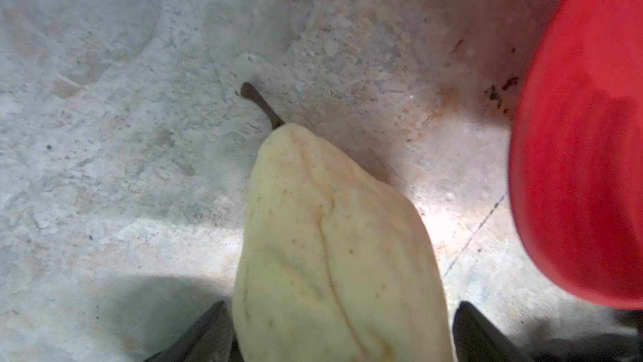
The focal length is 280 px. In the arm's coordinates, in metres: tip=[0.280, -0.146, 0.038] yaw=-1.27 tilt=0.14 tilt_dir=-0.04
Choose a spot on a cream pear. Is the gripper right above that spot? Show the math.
Cream pear: at (337, 264)
Going straight down, the gripper lands at: (335, 249)
Gap right in the image ≈ -0.001 m
Gap up in the image ≈ 0.033 m (as if seen from straight overhead; perspective puts the point's pixel below the landing spot)
Image right, in the arm's axes = (cos(yaw), sin(yaw)) = (cos(-1.27), sin(-1.27)) = (0.296, -0.955)
Image up, in the arm's axes = (-sin(yaw), cos(yaw)) = (0.955, 0.296)
Move = gap right × image right + gap up × image up = -0.001 × (0.296, -0.955) + 0.033 × (0.955, 0.296) = (0.031, 0.011) m
New position = tip + move = (0.280, -0.146) + (0.031, 0.011) = (0.311, -0.135) m
Length of the move = √(0.031² + 0.011²) = 0.033 m
Lined up (within 0.02 m)? 0.033 ≥ 0.02, so no
